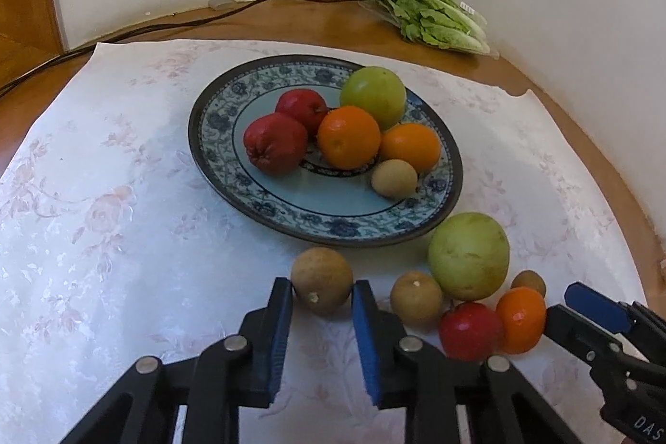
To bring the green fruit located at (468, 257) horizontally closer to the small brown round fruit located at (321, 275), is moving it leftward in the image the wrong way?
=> no
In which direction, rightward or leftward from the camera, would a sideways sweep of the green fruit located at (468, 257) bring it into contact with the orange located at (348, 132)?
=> leftward
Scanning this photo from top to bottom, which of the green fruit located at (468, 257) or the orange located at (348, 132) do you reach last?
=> the green fruit
